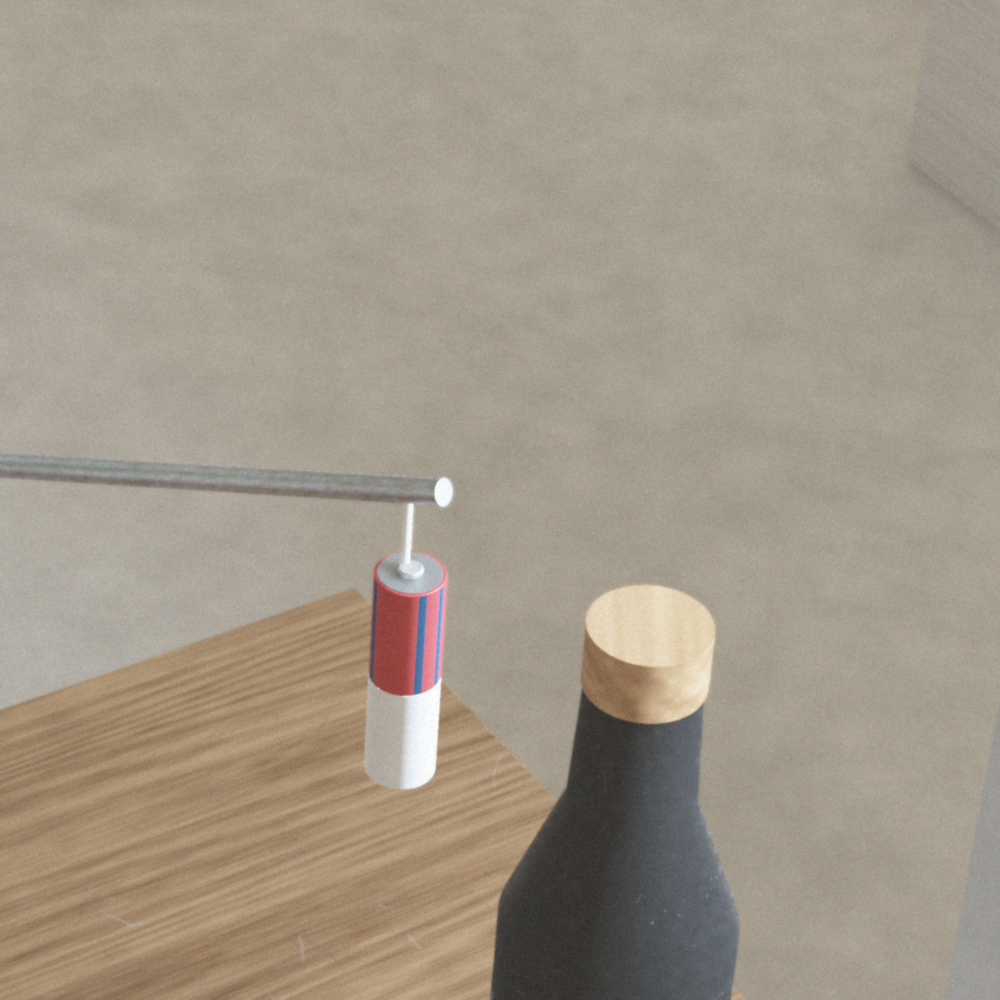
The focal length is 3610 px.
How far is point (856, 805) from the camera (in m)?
2.44
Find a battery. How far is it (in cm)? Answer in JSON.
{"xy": [404, 670], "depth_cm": 70.5}
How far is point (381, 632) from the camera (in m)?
0.70
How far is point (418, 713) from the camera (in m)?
0.71
